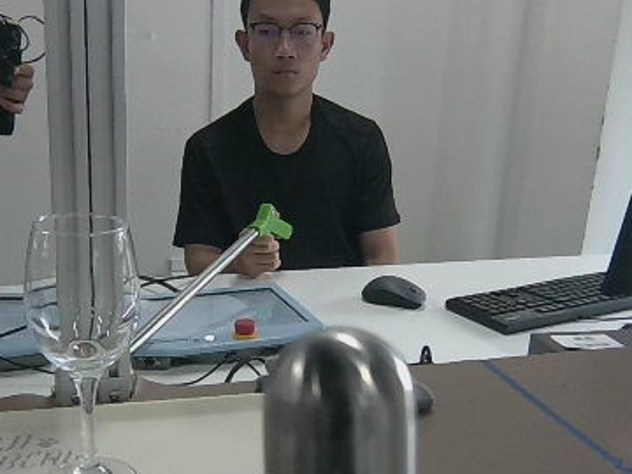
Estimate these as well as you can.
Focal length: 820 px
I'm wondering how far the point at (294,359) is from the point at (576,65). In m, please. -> About 2.46 meters.
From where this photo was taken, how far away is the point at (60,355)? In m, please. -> About 0.53 meters.
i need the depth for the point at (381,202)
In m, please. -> About 1.78 meters.
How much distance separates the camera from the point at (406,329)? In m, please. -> About 1.25 meters.
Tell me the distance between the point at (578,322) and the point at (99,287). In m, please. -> About 0.99 meters.
